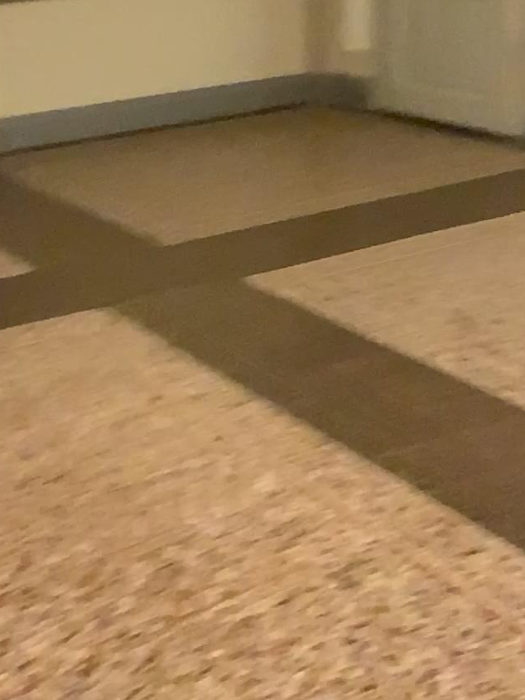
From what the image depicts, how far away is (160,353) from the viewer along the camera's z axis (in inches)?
158

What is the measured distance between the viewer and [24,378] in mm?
3873

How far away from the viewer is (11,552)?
2960mm

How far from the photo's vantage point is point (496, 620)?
8.78ft

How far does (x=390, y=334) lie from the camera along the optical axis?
13.5ft

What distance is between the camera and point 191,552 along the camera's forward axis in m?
2.94

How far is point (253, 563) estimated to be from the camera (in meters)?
2.89

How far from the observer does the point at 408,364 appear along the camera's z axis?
3895 mm
